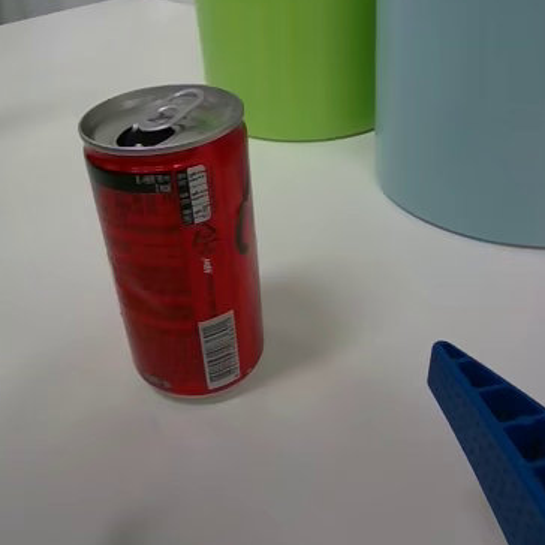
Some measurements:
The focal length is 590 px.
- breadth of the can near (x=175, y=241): 49mm
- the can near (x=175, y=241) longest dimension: 110mm
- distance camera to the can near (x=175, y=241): 177mm
